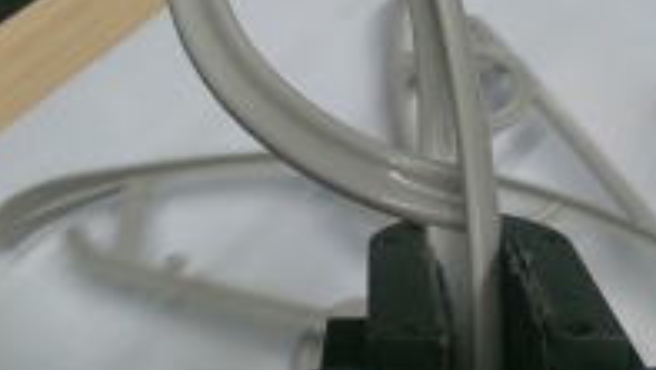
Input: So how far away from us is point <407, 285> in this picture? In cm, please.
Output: 8.6
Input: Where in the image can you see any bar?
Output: <467, 335>
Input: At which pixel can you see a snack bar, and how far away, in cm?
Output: not in the image
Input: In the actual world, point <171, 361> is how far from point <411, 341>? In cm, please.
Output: 28.7
